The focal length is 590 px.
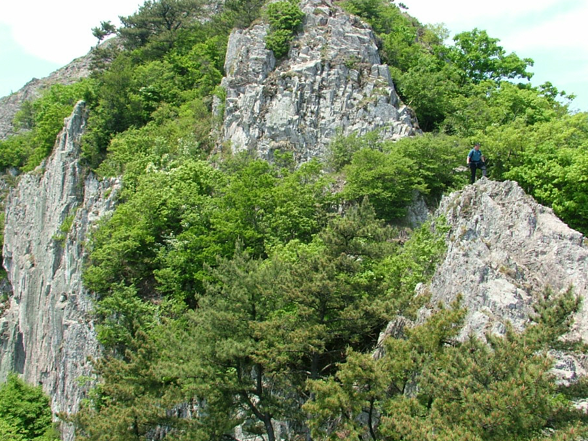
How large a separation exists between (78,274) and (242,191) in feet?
27.2

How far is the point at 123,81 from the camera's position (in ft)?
109

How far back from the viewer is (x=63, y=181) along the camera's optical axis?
3027 cm

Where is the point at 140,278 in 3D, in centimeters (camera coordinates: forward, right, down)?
(2438, -628, 238)

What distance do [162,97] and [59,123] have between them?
22.1ft

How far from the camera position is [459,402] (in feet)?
35.6

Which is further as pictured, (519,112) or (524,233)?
(519,112)

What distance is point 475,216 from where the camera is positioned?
60.4 ft

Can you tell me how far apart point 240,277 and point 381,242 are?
397 centimetres

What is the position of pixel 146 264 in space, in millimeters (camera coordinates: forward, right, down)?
(24576, -6115, 1833)

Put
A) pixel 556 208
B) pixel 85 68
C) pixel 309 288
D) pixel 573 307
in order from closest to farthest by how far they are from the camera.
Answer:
pixel 573 307, pixel 309 288, pixel 556 208, pixel 85 68

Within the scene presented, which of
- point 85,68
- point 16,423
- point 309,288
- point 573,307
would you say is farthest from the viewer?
point 85,68

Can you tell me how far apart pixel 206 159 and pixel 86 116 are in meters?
9.10

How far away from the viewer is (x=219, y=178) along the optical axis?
2538 cm

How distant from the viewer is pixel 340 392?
12910mm

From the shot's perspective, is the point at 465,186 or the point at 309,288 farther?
the point at 465,186

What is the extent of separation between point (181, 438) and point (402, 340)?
6396 mm

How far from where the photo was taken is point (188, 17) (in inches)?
1535

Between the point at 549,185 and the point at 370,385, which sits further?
the point at 549,185

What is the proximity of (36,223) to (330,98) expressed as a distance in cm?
1684

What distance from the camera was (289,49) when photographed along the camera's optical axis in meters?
30.4

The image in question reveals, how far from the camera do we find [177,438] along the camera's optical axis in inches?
606

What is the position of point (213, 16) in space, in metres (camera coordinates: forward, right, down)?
(42.80, -5.84, -14.81)
